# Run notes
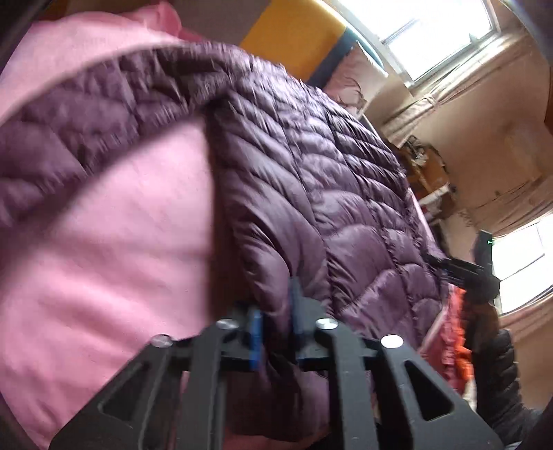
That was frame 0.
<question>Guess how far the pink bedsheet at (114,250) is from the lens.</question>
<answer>About 9.0 cm</answer>
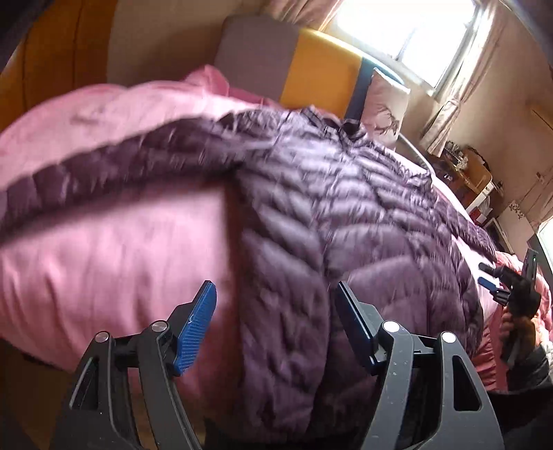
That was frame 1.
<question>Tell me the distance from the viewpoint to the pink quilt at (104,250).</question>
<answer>About 14.9 cm</answer>
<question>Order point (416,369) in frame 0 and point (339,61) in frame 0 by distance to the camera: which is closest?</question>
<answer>Point (416,369) in frame 0</answer>
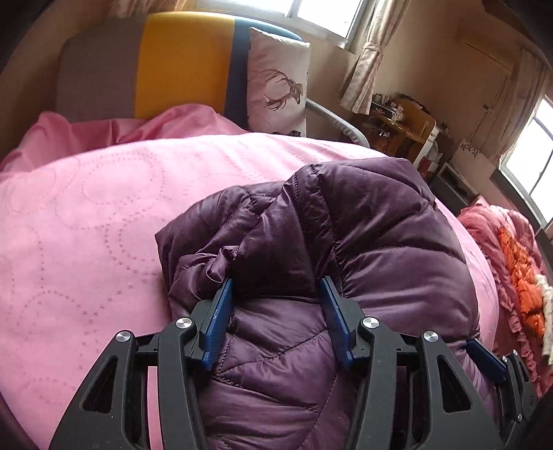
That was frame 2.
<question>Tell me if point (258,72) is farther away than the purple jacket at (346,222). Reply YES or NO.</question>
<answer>YES</answer>
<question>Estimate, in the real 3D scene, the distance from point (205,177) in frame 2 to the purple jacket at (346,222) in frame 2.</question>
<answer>About 17.5 cm</answer>
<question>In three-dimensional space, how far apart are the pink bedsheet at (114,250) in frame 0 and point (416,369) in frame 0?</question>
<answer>About 14.4 cm</answer>
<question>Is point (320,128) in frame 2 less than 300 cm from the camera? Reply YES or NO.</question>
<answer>YES</answer>
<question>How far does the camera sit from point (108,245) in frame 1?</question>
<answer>About 15.3 cm</answer>
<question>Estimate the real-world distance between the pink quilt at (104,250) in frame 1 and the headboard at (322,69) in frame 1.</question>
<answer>About 115.5 cm</answer>
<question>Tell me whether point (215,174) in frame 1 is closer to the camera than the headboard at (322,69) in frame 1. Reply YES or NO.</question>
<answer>YES</answer>
